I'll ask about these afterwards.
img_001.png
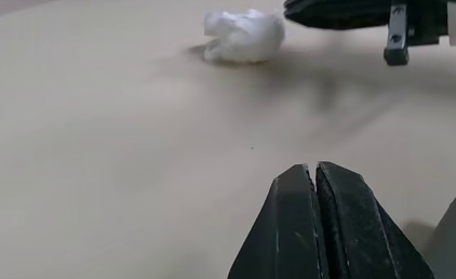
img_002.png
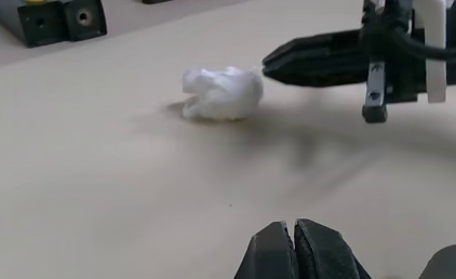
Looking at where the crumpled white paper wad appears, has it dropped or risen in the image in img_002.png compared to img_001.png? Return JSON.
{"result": "dropped"}

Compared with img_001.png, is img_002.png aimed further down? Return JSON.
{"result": "no"}

